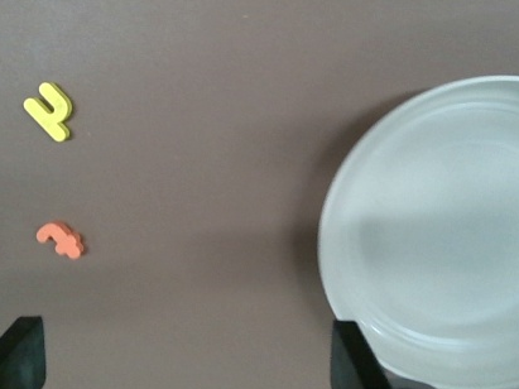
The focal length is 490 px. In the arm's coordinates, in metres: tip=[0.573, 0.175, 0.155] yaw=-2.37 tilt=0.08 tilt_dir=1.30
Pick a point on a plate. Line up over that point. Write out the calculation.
Plate: at (471, 226)
Where the gripper would land: (221, 207)
Gap right in the image ≈ 0.160 m
Gap up in the image ≈ -0.011 m
Image right, in the arm's axes = (cos(yaw), sin(yaw)) = (cos(-2.37), sin(-2.37)) = (-0.717, -0.697)
Image up, in the arm's axes = (-sin(yaw), cos(yaw)) = (0.697, -0.717)
Move = gap right × image right + gap up × image up = 0.160 × (-0.717, -0.697) + (-0.011) × (0.697, -0.717) = (-0.122, -0.104) m
New position = tip + move = (0.573, 0.175) + (-0.122, -0.104) = (0.451, 0.071) m
Distance to move = √((-0.122)² + (-0.104)²) = 0.160 m
Lined up before moving (within 0.02 m)? 0.160 ≥ 0.02, so no
